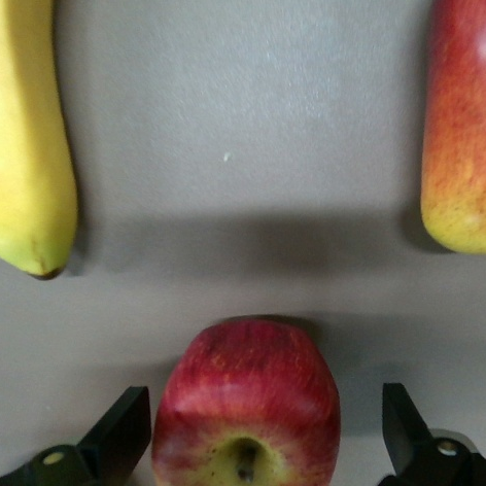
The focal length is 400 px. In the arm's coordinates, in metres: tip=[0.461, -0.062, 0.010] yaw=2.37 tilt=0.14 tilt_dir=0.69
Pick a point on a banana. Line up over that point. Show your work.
Banana: at (19, 193)
Spot straight below the gripper: (268, 394)
Offset right in the picture ≈ -0.082 m
Offset up in the picture ≈ 0.086 m
Picture right, in the arm's axes = (cos(yaw), sin(yaw)) = (cos(2.37), sin(2.37)) = (-0.717, 0.697)
Picture up, in the arm's axes = (-sin(yaw), cos(yaw)) = (-0.697, -0.717)
Move = offset right × picture right + offset up × picture up = -0.082 × (-0.717, 0.697) + 0.086 × (-0.697, -0.717) = (-0.001, -0.119) m
Goal = tip + move = (0.461, -0.062) + (-0.001, -0.119) = (0.460, -0.181) m
Distance to move = √((-0.001)² + (-0.119)²) = 0.119 m
Lined up already (within 0.02 m)? 0.119 ≥ 0.02, so no
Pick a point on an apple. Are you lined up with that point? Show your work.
Apple: at (247, 414)
Spot straight below the gripper: (268, 394)
Offset right in the picture ≈ -0.003 m
Offset up in the picture ≈ 0.018 m, after correcting for the viewing angle (in raw pixels, the point is below the landing spot)
Picture right, in the arm's axes = (cos(yaw), sin(yaw)) = (cos(2.37), sin(2.37)) = (-0.717, 0.697)
Picture up, in the arm's axes = (-sin(yaw), cos(yaw)) = (-0.697, -0.717)
Move = offset right × picture right + offset up × picture up = -0.003 × (-0.717, 0.697) + 0.018 × (-0.697, -0.717) = (-0.010, -0.015) m
Goal = tip + move = (0.461, -0.062) + (-0.010, -0.015) = (0.451, -0.077) m
Distance to move = √((-0.010)² + (-0.015)²) = 0.018 m
Lined up (within 0.02 m)? 0.018 < 0.02, so yes
